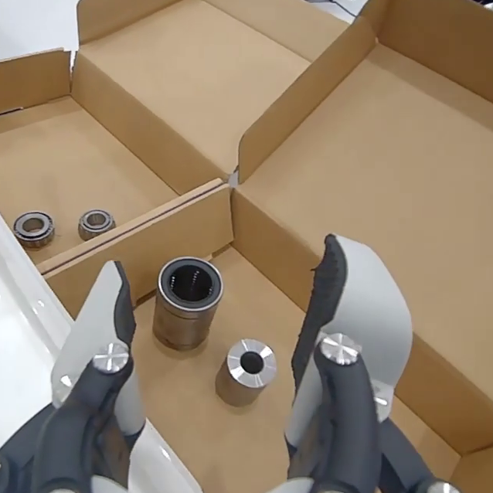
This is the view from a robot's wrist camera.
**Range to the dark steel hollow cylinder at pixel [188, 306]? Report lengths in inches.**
~10.6in

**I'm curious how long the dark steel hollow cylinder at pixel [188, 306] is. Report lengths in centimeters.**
~8.1cm

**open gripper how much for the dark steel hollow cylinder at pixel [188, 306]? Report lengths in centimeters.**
~4.6cm

